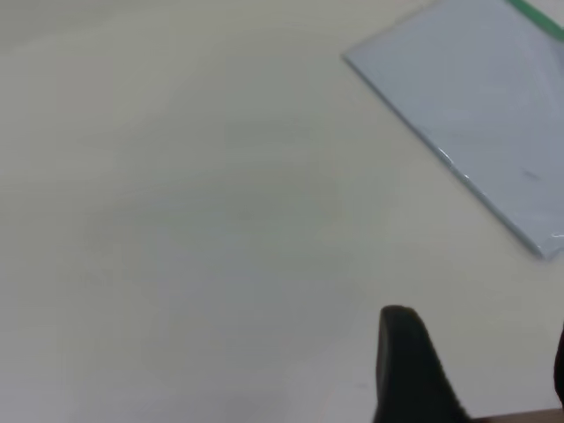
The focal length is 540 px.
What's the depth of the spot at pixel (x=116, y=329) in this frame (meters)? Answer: About 0.489 meters from the camera.
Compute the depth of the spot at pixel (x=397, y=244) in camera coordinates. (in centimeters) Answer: Its depth is about 52.9 centimeters.
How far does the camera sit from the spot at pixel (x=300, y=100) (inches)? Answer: 23.4 inches or so.
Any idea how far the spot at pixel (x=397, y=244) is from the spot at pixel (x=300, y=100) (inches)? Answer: ~7.6 inches
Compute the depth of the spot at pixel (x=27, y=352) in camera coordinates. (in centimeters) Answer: About 47.8 centimeters from the camera.
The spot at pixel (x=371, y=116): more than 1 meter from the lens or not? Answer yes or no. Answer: no
